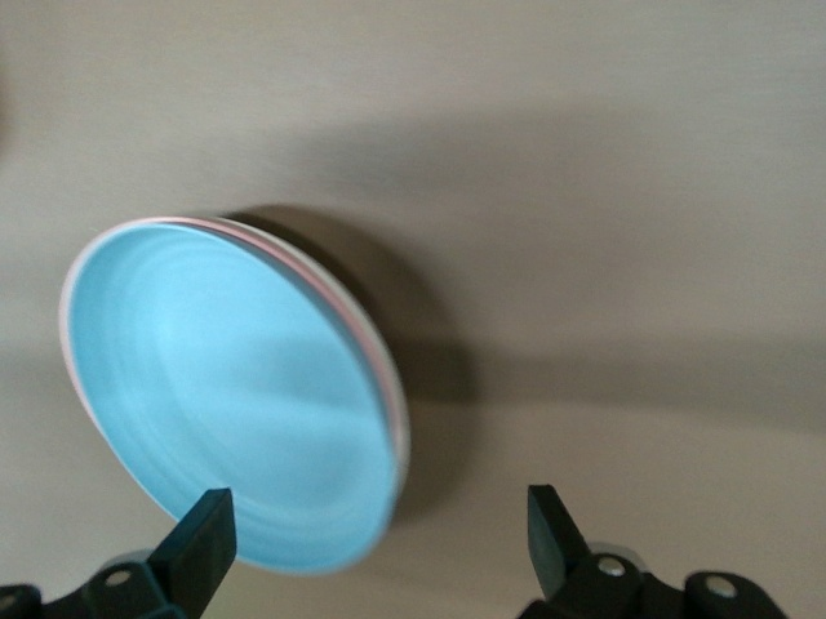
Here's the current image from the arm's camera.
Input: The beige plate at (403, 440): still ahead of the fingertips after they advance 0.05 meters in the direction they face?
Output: Yes
